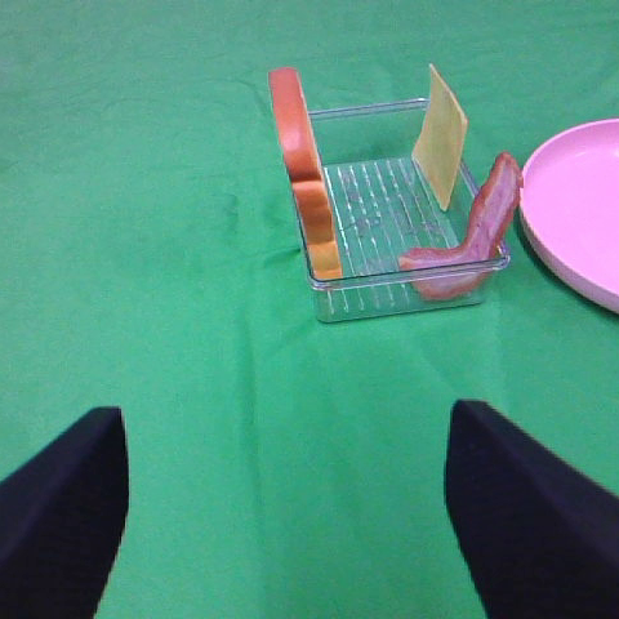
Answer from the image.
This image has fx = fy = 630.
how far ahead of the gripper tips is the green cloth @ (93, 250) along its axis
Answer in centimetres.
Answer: That'd be 37.8 cm.
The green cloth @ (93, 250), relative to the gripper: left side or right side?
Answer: Left, no doubt.
